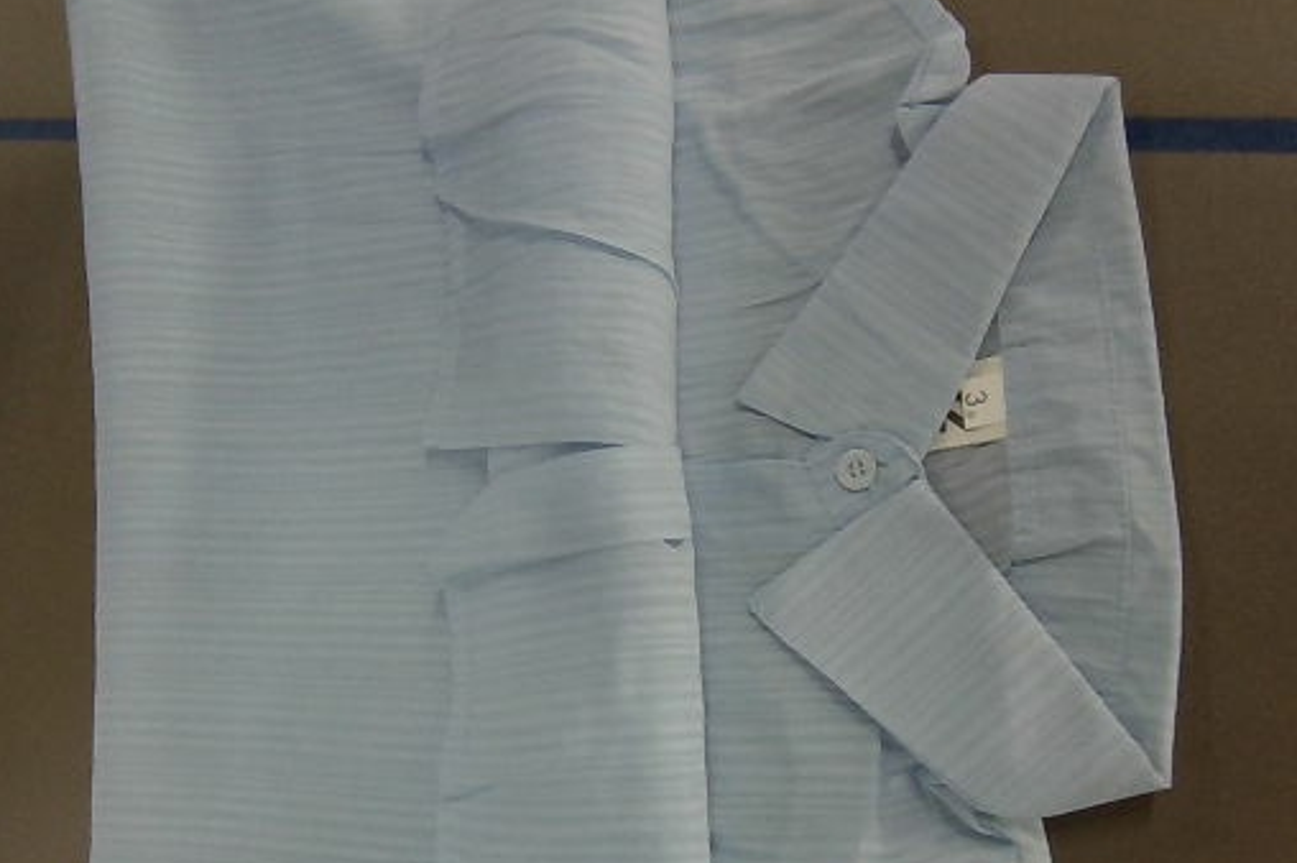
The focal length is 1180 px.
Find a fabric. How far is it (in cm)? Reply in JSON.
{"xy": [596, 713], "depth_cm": 33.7}
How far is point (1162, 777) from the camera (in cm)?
30.3
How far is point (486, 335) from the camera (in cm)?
38.6
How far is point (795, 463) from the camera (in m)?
0.356
